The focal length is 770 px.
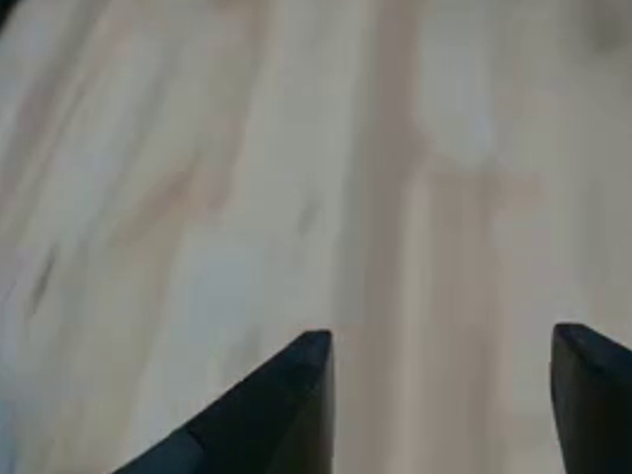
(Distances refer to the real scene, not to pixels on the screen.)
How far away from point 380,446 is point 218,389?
0.288ft

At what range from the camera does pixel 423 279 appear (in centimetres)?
39.0

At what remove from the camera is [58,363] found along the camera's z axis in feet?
1.37

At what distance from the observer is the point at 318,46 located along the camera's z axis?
539mm

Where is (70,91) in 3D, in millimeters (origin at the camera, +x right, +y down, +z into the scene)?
(-181, -108, 581)

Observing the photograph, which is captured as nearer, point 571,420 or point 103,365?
point 571,420

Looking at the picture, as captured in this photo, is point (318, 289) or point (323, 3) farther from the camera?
point (323, 3)

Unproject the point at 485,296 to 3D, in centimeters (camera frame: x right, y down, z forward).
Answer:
(8.3, 2.9, 37.3)

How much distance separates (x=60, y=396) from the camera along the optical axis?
403 millimetres

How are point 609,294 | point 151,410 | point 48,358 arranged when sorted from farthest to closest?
point 48,358
point 151,410
point 609,294

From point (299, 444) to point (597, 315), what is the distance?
0.991 feet

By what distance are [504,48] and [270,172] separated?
0.560 ft

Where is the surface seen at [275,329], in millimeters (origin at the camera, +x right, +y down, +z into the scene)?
(-20, 47, 394)

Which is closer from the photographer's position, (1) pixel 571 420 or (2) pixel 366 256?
(1) pixel 571 420

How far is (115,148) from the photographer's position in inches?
20.60

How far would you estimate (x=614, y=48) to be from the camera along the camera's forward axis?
462 mm

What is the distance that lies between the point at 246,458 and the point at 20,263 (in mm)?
441

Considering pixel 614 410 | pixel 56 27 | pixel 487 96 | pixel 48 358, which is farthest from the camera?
pixel 56 27

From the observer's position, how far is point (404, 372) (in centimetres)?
35.9

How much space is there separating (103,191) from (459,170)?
0.739 ft

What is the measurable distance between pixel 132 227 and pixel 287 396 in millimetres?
403

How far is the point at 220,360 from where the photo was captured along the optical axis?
391 millimetres

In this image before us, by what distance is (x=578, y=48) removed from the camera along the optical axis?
1.543 feet
